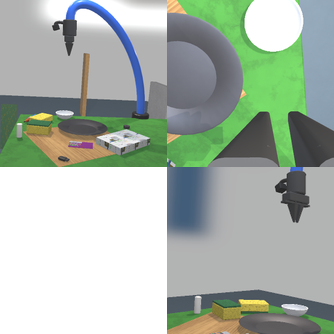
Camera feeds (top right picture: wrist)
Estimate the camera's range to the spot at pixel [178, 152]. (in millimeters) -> 489 mm
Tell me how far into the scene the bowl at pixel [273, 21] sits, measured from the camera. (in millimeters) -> 399 mm
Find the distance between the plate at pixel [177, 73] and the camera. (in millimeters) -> 428 mm
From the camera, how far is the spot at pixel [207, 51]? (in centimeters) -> 41.3 cm
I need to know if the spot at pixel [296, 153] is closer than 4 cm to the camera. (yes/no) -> no
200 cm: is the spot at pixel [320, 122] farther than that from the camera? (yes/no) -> no
